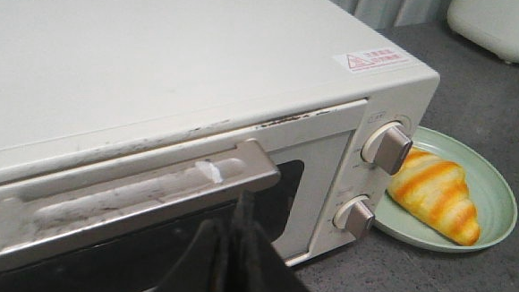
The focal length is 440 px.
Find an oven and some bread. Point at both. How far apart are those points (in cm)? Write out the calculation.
Oven: pixel (120, 105), depth ≈ 22.5 cm
Bread: pixel (428, 186), depth ≈ 45.1 cm
Difference in the image plane ≈ 26.3 cm
Depth difference = 45.1 − 22.5 = 22.6 cm
Straight-line distance = √(difference in the image plane² + depth difference²) = √(26.3² + 22.6²) = 34.7 cm
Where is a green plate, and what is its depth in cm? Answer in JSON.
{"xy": [491, 195], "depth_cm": 49.7}
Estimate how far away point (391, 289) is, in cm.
40.2
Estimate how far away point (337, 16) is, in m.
0.346
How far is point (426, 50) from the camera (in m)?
0.798
